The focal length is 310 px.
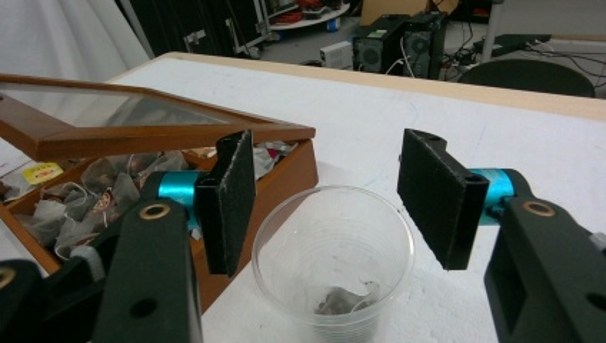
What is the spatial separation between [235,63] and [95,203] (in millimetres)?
422

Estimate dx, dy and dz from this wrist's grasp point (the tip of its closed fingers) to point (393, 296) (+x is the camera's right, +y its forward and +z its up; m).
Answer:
(0.024, 0.000, -0.039)

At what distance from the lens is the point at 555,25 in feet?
4.378

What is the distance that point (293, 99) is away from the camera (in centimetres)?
44.4

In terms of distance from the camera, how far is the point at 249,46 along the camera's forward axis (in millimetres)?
2428

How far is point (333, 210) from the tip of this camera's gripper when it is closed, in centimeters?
5.9

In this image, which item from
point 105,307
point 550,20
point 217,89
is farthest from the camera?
point 550,20

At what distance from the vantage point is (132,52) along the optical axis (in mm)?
1651

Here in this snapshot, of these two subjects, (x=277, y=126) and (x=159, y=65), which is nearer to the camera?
(x=277, y=126)

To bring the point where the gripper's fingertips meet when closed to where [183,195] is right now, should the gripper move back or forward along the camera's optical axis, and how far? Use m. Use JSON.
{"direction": "back", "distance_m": 0.030}

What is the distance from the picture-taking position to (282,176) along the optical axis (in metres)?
0.249

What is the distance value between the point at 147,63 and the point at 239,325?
673 mm

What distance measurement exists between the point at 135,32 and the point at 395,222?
1987 millimetres

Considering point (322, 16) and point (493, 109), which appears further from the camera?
point (322, 16)

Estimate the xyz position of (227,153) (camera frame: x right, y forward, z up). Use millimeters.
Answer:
(-22, 92, 5)

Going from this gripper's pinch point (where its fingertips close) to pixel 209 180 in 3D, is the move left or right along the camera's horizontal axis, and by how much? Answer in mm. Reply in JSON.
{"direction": "left", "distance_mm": 33}

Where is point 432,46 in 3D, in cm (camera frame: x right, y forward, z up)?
(64.9, 154.6, 62.4)

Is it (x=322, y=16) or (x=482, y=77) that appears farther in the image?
(x=322, y=16)

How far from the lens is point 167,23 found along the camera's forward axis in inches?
73.04

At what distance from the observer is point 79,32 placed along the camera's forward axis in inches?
57.80

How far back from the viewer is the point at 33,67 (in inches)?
54.46

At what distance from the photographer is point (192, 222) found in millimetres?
83

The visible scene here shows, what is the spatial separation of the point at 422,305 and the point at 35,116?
27.2 cm

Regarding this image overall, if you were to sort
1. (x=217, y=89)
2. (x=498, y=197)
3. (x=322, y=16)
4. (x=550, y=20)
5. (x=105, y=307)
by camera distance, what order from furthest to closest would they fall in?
(x=322, y=16) > (x=550, y=20) > (x=217, y=89) > (x=498, y=197) > (x=105, y=307)

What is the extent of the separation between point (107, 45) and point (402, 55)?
1.509 metres

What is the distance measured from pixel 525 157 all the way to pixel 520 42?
2063 mm

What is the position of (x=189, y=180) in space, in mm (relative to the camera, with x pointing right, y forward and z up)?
(-31, 86, -3)
